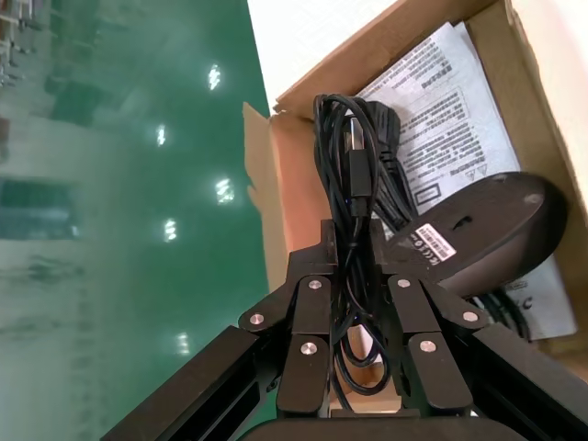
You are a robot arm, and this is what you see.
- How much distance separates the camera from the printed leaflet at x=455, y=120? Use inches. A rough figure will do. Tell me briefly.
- In camera coordinates, the printed leaflet at x=455, y=120 has a depth of 11 in.
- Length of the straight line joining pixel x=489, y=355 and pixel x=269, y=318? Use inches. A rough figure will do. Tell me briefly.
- The distance from pixel x=489, y=355 to pixel x=269, y=318 is 2 in.
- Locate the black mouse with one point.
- x=491, y=231
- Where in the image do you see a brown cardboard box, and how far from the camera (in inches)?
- x=537, y=120, 10 in
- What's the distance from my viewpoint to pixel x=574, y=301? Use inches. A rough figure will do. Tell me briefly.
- Pixel x=574, y=301 sits 9 in from the camera.
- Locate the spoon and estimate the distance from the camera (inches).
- No spoon in view, so I can't say.
